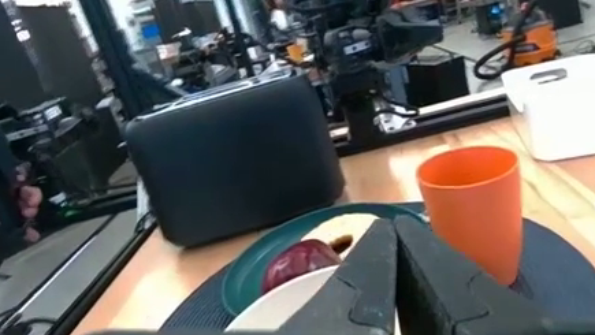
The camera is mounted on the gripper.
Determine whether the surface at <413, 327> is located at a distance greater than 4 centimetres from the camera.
yes
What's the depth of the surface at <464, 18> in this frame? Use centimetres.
492.6 centimetres
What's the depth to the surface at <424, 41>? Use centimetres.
56.2 centimetres
